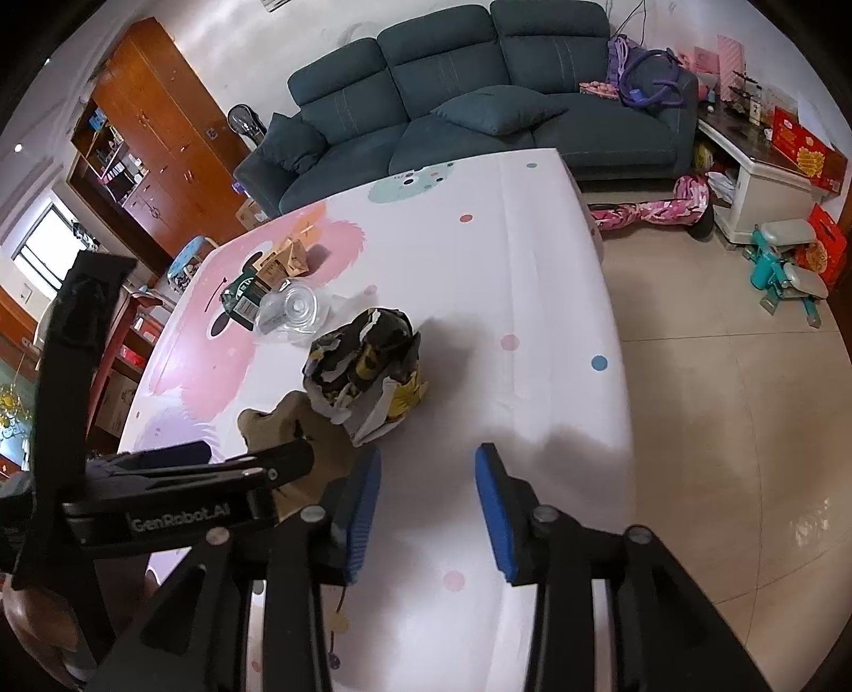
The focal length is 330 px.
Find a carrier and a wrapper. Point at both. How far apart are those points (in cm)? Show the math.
Carrier: at (287, 426), depth: about 18.0 cm
Wrapper: at (368, 367), depth: about 17.5 cm
Gap in the image plane: about 6.2 cm
Depth gap = 18.0 - 17.5 = 0.5 cm
Straight-line distance = sqrt(gap in the image plane^2 + depth gap^2) = sqrt(6.2^2 + 0.5^2) = 6.2 cm
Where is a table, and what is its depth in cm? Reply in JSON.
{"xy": [532, 265], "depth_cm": 23.2}
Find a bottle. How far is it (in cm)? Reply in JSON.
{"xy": [293, 312], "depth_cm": 22.6}
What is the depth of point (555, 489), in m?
0.154
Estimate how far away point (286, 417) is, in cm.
18.2
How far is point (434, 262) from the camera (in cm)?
26.9
